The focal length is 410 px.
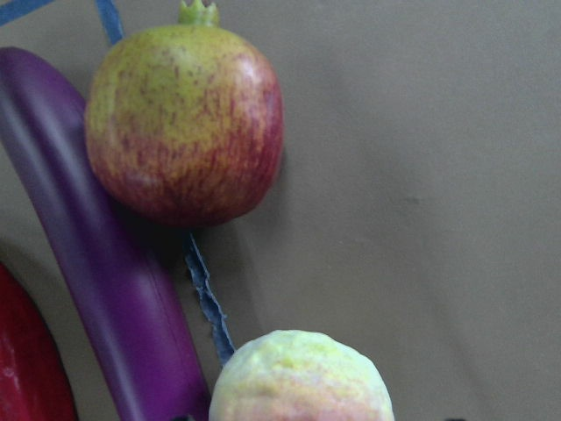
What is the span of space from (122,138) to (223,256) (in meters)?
0.083

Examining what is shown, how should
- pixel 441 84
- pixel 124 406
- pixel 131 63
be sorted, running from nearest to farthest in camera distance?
pixel 131 63, pixel 124 406, pixel 441 84

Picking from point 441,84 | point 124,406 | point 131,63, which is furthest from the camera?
point 441,84

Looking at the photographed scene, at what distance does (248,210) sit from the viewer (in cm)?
15.9

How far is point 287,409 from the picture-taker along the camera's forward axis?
0.423 ft

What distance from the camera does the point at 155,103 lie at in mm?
130

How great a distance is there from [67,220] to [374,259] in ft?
0.440

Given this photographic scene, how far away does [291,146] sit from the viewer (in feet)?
0.634

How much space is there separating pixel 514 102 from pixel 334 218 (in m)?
0.097

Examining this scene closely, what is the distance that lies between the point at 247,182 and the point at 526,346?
5.71 inches

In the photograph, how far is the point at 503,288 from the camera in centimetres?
18.1

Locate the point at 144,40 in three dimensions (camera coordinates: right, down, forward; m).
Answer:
(-0.045, -0.055, 0.133)

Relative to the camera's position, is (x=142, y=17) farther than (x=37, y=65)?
Yes

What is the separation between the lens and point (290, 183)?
193 millimetres

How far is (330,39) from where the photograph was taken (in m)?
0.192

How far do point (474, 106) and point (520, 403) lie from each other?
0.134 meters

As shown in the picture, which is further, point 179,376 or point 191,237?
point 191,237

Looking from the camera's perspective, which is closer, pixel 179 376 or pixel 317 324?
pixel 179 376

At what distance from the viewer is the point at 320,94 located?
0.631ft

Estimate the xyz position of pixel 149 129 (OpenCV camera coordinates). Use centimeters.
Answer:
(-4.2, -2.6, 13.0)

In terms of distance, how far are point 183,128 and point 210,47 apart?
0.029 metres

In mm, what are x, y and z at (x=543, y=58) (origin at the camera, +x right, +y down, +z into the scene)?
(118, -68, 181)

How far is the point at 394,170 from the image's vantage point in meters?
0.188
